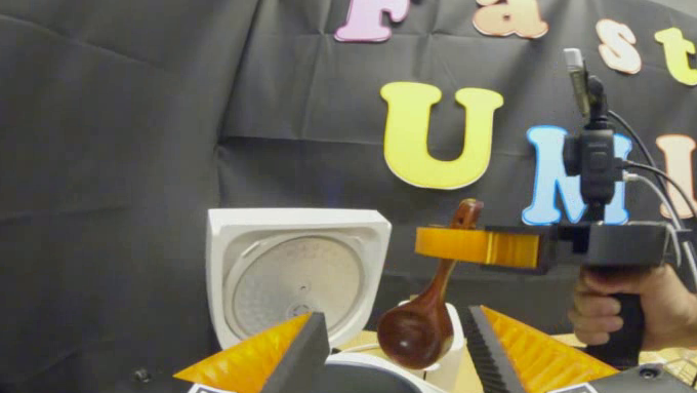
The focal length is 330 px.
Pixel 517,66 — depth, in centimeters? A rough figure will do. Approximately 83 centimeters
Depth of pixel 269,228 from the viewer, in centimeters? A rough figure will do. Approximately 35 centimeters
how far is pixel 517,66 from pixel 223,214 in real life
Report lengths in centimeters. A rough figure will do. Approximately 94 centimeters
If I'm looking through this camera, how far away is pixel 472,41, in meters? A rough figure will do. Approximately 0.87 meters
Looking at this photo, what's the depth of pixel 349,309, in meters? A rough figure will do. Approximately 0.49 meters
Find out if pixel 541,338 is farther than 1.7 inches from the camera Yep
